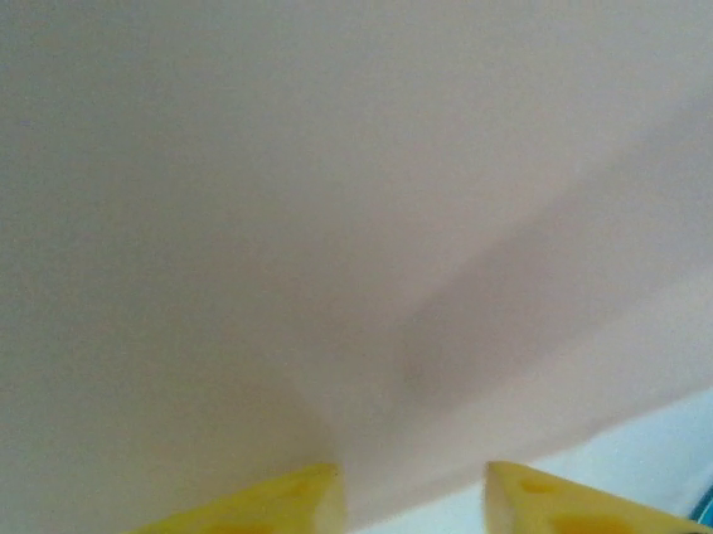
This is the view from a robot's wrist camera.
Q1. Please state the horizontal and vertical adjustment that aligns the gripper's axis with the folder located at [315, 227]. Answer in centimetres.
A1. 1.6 centimeters to the left, then 4.8 centimeters up.

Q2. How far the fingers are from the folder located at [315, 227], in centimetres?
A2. About 5.1 centimeters.

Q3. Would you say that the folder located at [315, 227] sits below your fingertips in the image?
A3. No.

